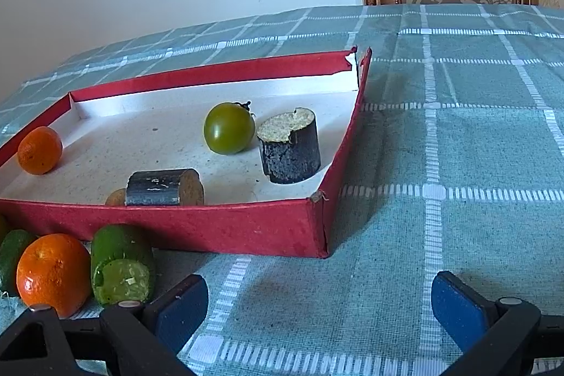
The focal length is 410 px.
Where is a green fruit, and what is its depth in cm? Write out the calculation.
Location: (229, 128)
Endpoints: (229, 102), (229, 153)
Span in pixels = 153 - 102 = 51 px
Actual span ≈ 3.4 cm
Distance from the camera = focal length × actual span / span in pixels = 410 × 3.4 / 51 = 27.3 cm
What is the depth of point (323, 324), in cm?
15.6
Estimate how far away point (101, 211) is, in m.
0.186
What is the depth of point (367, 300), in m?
0.163
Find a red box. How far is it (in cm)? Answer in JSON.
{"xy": [101, 123], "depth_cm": 36.1}
